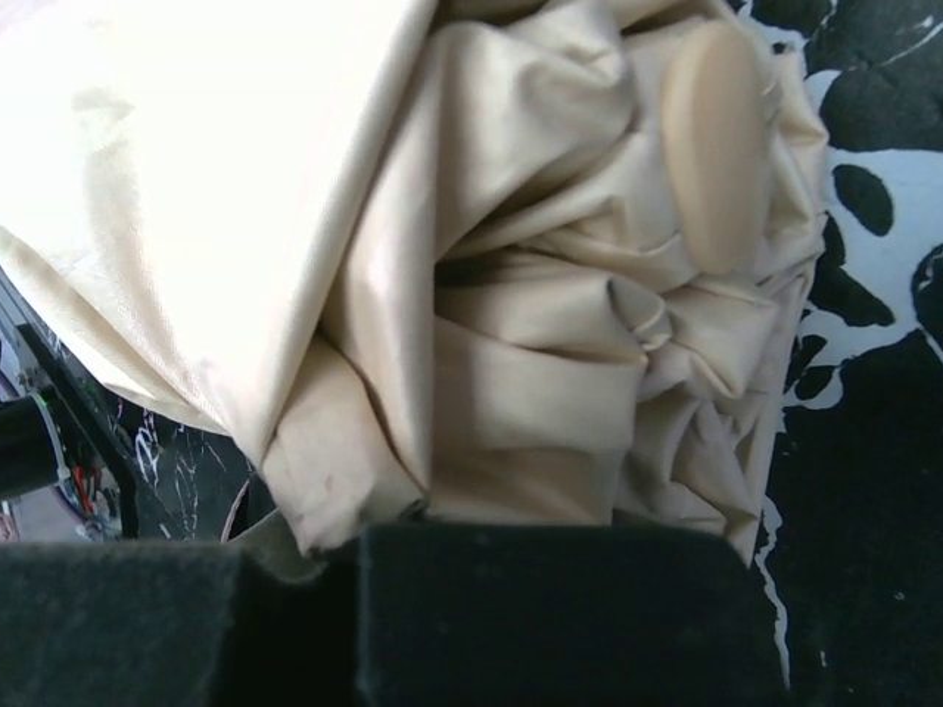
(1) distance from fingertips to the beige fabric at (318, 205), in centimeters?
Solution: About 9.2 centimeters straight-line.
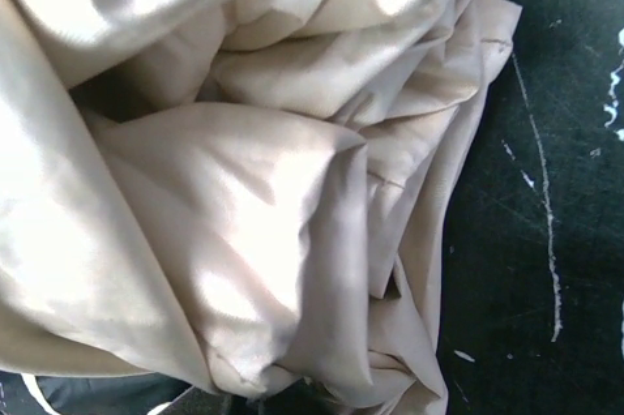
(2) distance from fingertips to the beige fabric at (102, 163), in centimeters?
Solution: About 7.9 centimeters straight-line.
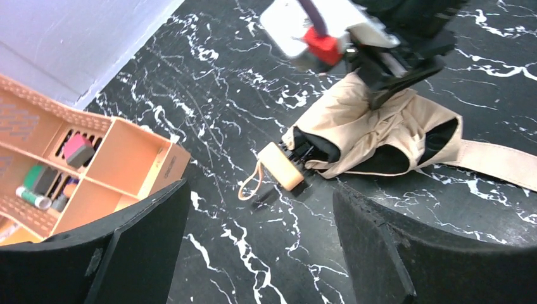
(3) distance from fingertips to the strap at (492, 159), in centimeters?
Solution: About 24.2 centimeters straight-line.
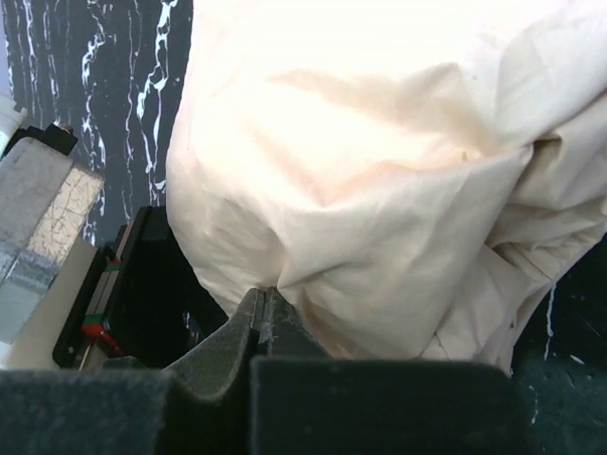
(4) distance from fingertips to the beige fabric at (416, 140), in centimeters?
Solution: About 7.6 centimeters straight-line.
